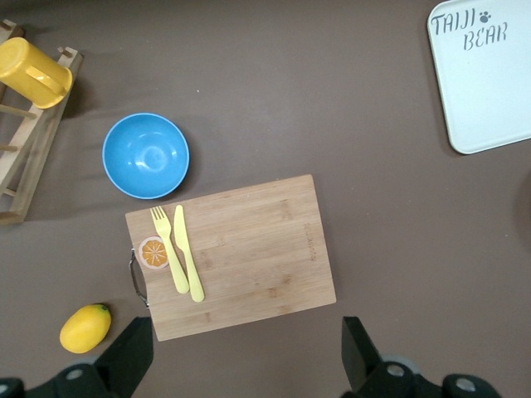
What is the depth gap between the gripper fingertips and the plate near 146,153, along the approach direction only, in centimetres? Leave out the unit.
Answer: 38.5
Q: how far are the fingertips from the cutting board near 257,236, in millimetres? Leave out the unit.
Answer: 397
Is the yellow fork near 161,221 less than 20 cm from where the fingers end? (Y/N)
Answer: N
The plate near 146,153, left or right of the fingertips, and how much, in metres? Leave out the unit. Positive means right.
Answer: -0.195
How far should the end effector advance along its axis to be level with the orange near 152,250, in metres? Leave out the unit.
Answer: 0.383
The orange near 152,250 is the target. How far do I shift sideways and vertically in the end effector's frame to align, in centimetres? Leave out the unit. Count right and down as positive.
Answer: -19.0, 5.4
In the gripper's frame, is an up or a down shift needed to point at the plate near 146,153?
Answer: up
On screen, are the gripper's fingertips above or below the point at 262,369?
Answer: above
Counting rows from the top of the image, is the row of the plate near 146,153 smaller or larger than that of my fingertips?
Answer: smaller
